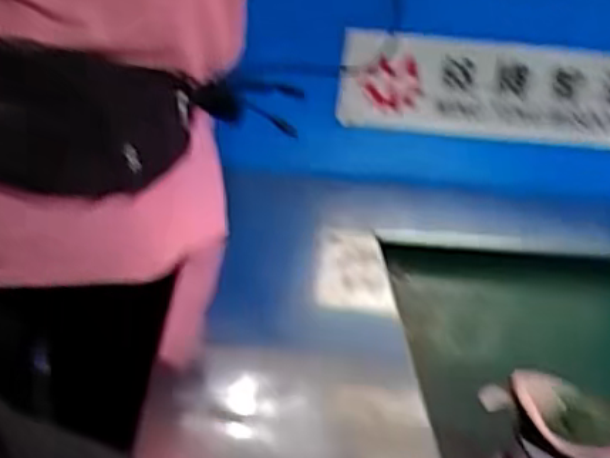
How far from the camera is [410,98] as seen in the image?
127.6cm

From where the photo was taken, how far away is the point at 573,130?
1.298 m

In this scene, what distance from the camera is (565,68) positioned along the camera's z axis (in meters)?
1.229

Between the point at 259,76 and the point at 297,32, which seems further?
the point at 297,32

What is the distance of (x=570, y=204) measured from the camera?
4.417 feet

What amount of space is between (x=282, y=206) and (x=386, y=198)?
0.158m

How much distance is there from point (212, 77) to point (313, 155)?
403 mm

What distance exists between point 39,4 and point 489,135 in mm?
743

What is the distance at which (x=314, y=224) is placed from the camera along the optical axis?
51.92 inches

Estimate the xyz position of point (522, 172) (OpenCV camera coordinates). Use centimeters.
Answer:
(33.2, -8.6, 132.9)

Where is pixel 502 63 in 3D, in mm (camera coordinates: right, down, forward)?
(278, -233, 1225)

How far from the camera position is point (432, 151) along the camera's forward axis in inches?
52.35

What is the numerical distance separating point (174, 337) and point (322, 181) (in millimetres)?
378

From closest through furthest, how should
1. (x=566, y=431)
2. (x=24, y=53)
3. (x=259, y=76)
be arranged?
1. (x=566, y=431)
2. (x=24, y=53)
3. (x=259, y=76)

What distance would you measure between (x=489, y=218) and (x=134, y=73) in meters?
0.705

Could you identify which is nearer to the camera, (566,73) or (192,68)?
(192,68)

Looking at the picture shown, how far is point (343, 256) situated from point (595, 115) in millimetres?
429

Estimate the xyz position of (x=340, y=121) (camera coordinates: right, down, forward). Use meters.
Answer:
(0.054, -0.163, 1.317)

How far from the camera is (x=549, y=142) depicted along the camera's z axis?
1317mm

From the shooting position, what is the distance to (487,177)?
1.328 metres

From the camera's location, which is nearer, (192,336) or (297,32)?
(192,336)

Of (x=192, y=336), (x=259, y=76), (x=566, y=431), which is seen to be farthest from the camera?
(x=192, y=336)

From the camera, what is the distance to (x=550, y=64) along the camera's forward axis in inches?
48.26
